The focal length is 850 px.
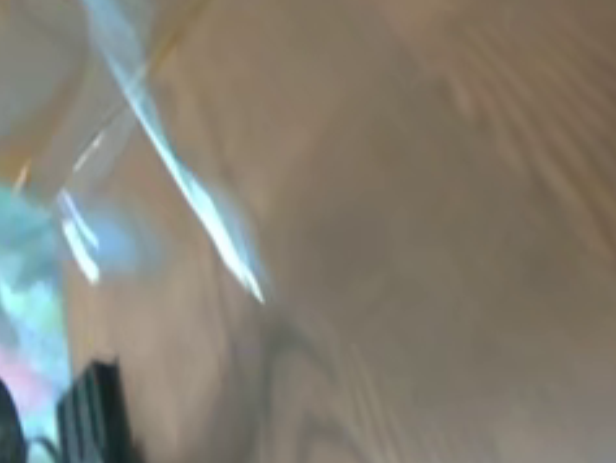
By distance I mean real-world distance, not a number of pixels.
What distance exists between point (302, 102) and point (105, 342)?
0.296 meters

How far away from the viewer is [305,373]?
1.956ft

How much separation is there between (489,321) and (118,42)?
673 millimetres

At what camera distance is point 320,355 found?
1.940ft

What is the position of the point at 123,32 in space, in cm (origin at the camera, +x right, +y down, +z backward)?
(-21.2, -23.4, -100.2)

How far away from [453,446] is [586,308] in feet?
0.353

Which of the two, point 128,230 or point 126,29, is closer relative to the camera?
point 128,230

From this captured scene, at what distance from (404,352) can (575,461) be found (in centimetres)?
14.3

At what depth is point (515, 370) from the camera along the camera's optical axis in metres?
0.460

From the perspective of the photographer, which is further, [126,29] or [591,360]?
[126,29]

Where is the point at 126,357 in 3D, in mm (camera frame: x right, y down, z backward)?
(-158, 110, -796)

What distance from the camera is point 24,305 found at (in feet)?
3.909

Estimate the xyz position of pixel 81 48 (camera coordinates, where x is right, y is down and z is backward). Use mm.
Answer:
(-258, -214, -1000)

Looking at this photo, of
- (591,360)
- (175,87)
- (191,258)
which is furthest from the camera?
(175,87)

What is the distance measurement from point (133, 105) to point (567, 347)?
714mm

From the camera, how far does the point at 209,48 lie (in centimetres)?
93.8

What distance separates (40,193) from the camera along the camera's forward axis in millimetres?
1101

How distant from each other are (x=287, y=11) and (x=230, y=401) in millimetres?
391

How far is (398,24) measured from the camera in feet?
2.217

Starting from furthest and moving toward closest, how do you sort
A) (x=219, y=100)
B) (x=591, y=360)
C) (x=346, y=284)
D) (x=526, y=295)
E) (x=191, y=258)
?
(x=219, y=100)
(x=191, y=258)
(x=346, y=284)
(x=526, y=295)
(x=591, y=360)

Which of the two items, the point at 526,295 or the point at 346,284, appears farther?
the point at 346,284

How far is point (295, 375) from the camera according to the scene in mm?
602

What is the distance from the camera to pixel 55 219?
1.064m
